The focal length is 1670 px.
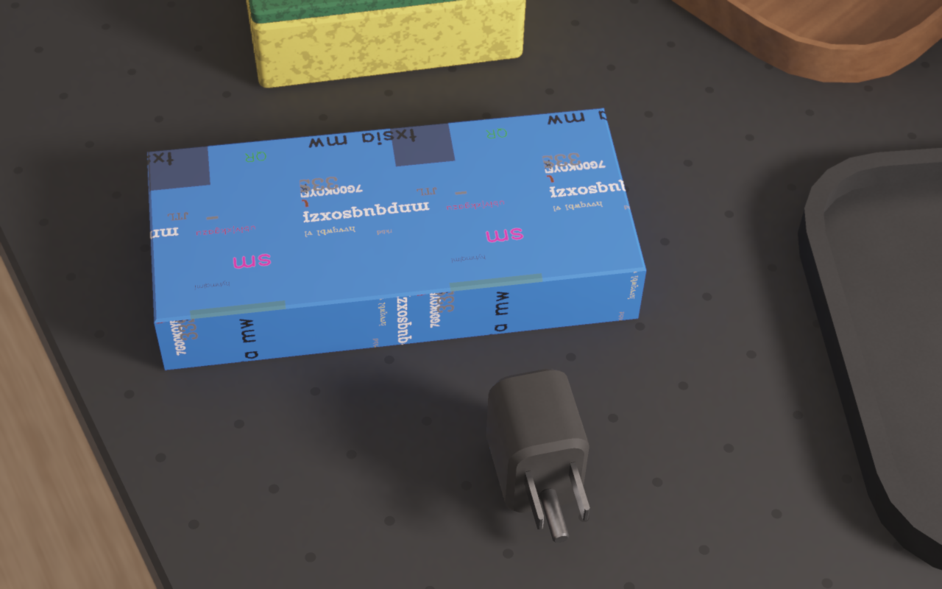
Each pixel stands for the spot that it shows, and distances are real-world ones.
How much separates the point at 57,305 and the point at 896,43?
29.1cm

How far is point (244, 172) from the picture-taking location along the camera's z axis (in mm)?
516

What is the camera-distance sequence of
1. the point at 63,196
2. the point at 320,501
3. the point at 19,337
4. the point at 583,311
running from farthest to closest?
the point at 19,337, the point at 63,196, the point at 583,311, the point at 320,501

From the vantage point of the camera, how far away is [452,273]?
494mm

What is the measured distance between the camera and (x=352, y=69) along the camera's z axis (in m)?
0.571

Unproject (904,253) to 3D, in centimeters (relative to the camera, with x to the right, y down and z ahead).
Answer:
(13.8, -1.3, 53.1)

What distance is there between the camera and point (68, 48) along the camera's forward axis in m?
0.582

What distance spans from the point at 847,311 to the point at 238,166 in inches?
7.54

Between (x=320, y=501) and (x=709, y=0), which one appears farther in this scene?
(x=709, y=0)

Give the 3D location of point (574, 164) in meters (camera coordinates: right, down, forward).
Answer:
(0.032, -0.040, 0.521)

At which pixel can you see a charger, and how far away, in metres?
[538, 446], 0.449 metres

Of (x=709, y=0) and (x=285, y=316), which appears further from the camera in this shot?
(x=709, y=0)

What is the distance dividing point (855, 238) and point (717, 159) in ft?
0.178

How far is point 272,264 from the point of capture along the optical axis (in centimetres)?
49.5

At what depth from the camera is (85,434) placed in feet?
1.691

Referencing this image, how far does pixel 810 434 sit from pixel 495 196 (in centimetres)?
11.9

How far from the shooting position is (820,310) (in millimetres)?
515

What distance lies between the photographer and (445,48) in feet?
1.873
